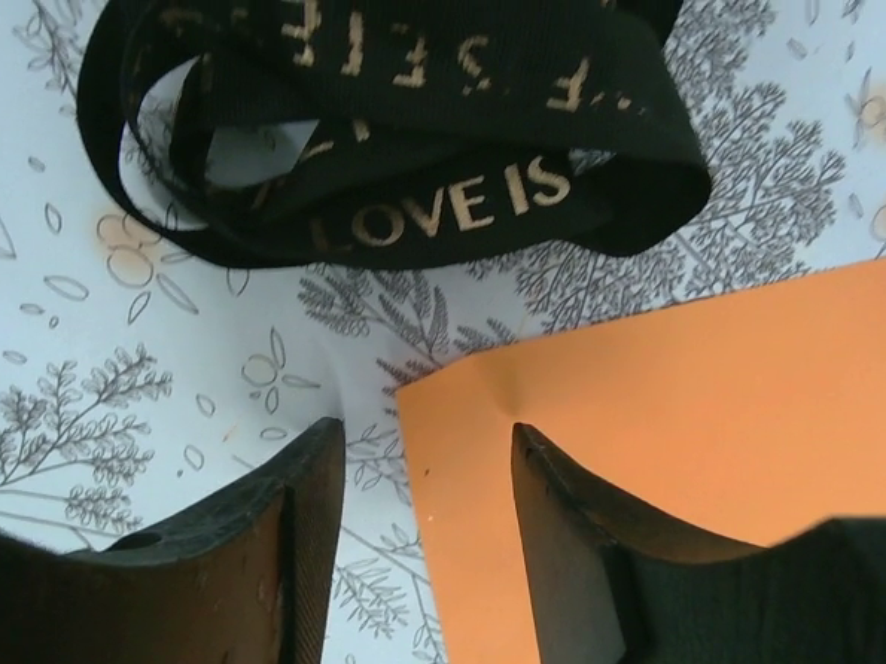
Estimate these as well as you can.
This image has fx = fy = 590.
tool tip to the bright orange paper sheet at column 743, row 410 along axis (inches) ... 0.7
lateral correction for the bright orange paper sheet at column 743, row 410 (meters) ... 0.094 to the right
